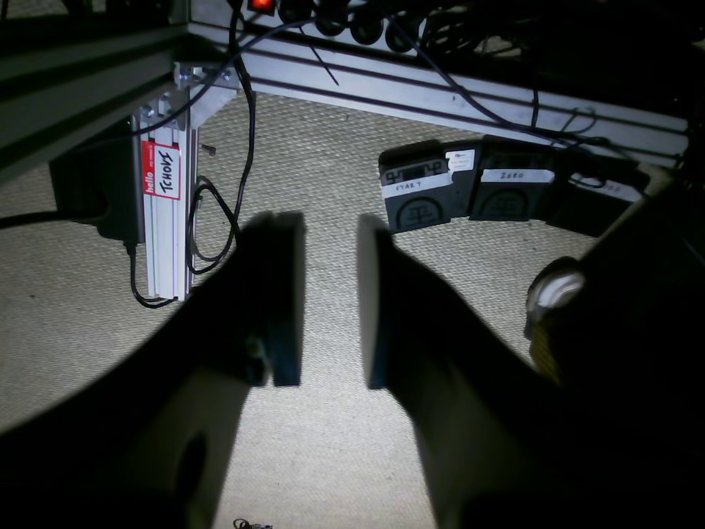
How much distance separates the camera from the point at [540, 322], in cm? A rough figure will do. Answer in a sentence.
The estimated depth of the point at [540, 322] from the camera is 74 centimeters.
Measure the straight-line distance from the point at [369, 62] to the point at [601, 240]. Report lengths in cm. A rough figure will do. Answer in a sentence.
From the point at [369, 62] to the point at [601, 240] it is 46 centimeters.
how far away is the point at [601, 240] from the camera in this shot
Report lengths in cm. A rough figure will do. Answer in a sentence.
The range from the camera to the point at [601, 240] is 66 centimeters.
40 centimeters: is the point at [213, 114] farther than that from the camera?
Yes
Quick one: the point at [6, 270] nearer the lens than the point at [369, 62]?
No
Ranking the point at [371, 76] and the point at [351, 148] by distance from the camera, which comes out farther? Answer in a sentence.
Looking at the point at [371, 76] and the point at [351, 148], the one further back is the point at [351, 148].
